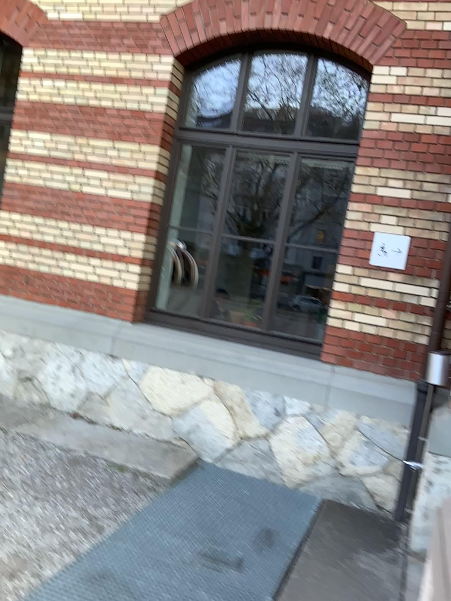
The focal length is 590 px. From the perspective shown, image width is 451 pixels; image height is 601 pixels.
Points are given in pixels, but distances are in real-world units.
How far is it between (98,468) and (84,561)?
1.23 meters

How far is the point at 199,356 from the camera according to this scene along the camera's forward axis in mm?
4938

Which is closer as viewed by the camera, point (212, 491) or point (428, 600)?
point (428, 600)

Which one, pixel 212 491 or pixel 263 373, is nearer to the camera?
pixel 212 491

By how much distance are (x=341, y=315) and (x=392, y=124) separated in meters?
1.51

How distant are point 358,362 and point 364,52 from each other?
244 cm

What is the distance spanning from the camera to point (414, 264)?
4467 millimetres

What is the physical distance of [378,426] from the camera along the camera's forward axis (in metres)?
4.48

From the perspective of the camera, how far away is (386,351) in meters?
4.56

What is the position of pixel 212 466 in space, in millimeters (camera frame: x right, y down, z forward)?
(-102, 1345, 4864)

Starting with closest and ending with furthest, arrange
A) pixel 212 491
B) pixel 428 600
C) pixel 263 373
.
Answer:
pixel 428 600, pixel 212 491, pixel 263 373

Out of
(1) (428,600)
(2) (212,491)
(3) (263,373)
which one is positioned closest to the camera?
(1) (428,600)

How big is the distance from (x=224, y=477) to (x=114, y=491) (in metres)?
0.98

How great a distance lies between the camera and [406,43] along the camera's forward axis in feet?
14.8

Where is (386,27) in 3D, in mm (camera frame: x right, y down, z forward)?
(1243, -2112, 4553)

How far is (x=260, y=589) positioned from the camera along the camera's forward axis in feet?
10.2

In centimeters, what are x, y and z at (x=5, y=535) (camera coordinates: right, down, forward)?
(-118, 127, 321)

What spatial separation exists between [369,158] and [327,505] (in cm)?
263

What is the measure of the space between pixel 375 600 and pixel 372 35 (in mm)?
3923

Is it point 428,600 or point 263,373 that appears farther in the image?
point 263,373

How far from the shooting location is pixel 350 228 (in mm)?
4641

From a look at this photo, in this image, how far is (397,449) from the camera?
444 cm

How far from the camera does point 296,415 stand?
4.66m
